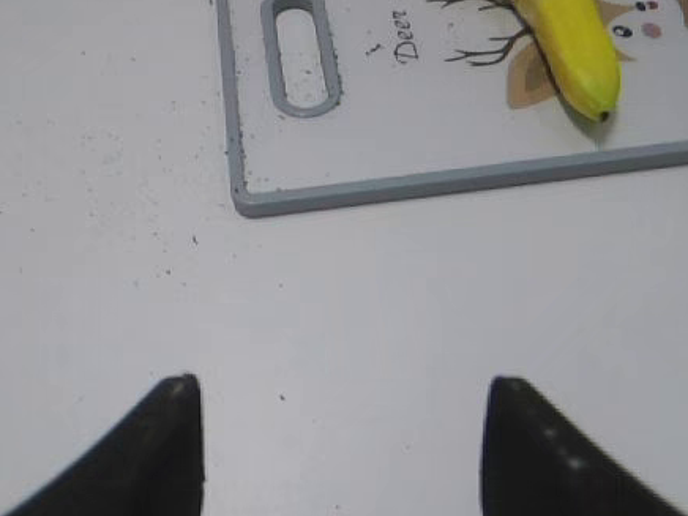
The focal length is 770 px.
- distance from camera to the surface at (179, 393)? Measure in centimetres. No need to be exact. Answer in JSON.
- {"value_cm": 11}
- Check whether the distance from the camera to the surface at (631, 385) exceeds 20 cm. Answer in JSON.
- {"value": true}
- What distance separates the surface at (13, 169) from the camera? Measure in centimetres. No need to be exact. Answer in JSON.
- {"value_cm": 42}
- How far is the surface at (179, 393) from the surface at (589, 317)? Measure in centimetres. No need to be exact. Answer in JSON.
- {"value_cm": 29}
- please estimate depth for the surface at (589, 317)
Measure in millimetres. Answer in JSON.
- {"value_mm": 361}
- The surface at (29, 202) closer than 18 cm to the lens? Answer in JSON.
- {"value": false}
